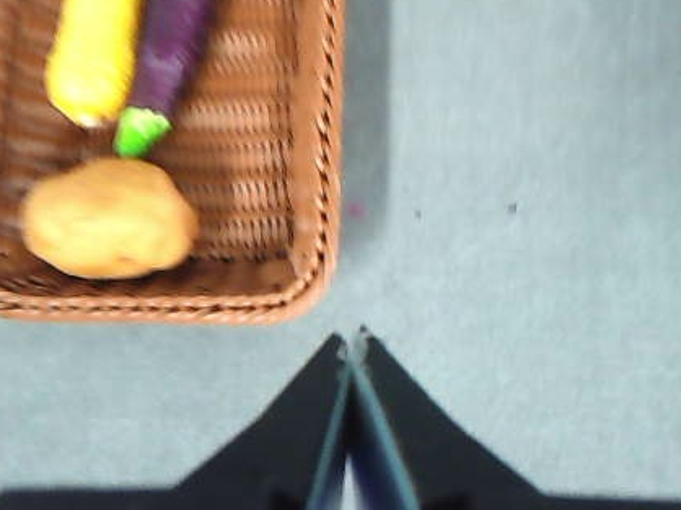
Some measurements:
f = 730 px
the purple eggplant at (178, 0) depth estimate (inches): 15
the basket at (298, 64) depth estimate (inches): 16
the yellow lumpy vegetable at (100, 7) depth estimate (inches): 16
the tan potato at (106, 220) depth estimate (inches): 14
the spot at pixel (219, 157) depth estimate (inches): 17
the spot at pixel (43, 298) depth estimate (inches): 15
